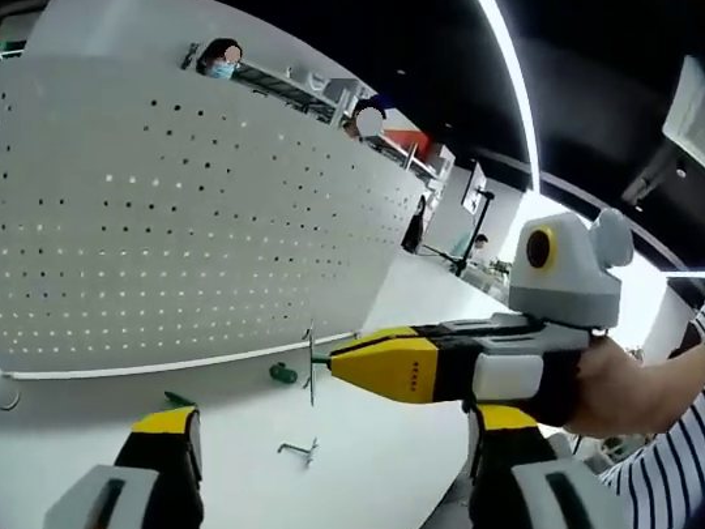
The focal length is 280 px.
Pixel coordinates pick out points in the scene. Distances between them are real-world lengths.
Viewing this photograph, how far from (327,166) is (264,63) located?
2875mm

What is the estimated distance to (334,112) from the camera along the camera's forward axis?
252.2 centimetres

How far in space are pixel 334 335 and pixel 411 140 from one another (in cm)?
447.4

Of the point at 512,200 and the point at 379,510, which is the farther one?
the point at 512,200

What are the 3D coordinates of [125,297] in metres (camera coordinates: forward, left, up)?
(0.233, 0.255, -0.033)

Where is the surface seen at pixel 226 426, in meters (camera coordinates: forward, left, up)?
(0.274, 0.154, -0.201)

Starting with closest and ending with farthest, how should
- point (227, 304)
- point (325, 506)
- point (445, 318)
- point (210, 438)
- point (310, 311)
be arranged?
point (325, 506)
point (210, 438)
point (227, 304)
point (310, 311)
point (445, 318)

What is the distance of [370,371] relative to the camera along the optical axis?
115mm

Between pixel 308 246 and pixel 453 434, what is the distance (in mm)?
415

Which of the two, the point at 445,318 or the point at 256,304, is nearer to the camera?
the point at 256,304

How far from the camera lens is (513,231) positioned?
490.5 centimetres

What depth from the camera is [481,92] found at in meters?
2.706

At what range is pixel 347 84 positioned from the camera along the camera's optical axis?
98.40 inches

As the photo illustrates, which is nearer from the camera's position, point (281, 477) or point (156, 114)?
point (156, 114)

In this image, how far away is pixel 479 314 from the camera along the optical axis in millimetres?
1247

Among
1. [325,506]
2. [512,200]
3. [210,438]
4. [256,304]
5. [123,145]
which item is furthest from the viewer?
[512,200]

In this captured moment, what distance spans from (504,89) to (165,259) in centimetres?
362.8

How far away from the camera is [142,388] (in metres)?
0.255

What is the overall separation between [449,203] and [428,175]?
1.133 meters

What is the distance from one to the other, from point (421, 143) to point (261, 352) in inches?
189.84

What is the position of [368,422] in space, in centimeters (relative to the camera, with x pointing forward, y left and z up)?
(38.0, -2.9, -24.4)

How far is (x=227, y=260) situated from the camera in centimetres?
31.8

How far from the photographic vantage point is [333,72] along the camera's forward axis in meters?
2.851
